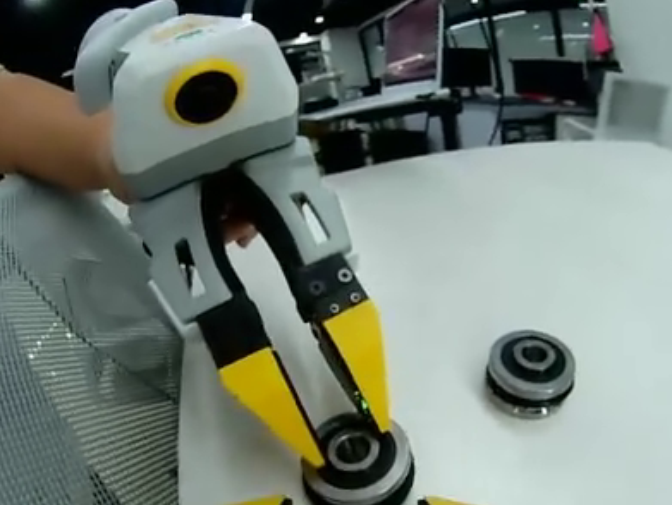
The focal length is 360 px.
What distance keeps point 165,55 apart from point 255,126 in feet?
0.128

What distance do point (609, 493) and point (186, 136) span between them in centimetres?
19.8

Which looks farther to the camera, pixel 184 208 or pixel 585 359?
pixel 585 359

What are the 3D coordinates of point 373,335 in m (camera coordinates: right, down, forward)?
(0.013, 0.029, 0.125)

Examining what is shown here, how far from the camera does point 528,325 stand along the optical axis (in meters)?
0.186

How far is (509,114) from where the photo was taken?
1.772m

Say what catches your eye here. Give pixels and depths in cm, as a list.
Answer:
- wheel (354, 466): 11.0 cm

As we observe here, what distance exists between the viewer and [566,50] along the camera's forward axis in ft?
8.350

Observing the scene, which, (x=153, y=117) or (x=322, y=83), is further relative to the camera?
(x=322, y=83)

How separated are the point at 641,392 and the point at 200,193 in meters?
0.220

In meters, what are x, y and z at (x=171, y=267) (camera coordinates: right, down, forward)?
(-0.060, 0.003, 0.124)

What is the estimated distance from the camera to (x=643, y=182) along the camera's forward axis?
1.344 ft

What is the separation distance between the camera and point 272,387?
0.372ft

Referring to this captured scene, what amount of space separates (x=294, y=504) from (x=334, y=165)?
3.318m

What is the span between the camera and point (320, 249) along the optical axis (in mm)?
134

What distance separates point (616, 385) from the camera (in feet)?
0.432

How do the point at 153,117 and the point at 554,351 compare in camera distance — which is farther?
the point at 554,351

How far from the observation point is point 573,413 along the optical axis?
12.6 centimetres
